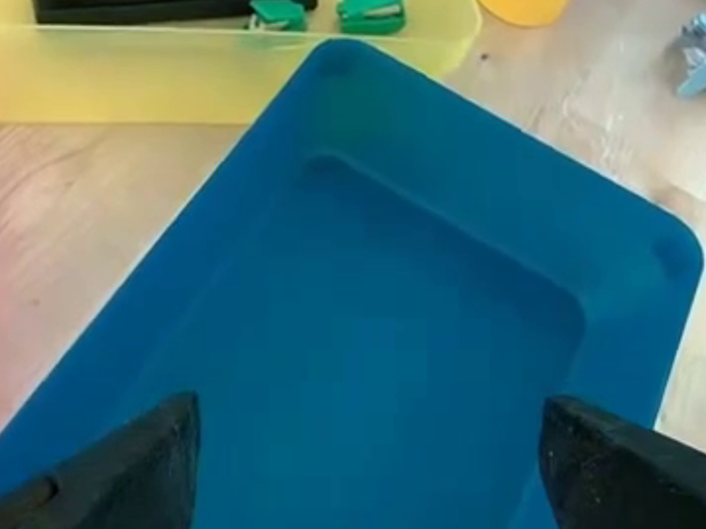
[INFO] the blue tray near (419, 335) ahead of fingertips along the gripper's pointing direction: 17.6 cm.
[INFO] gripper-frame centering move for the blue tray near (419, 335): Right by 4.2 cm, down by 6.0 cm.
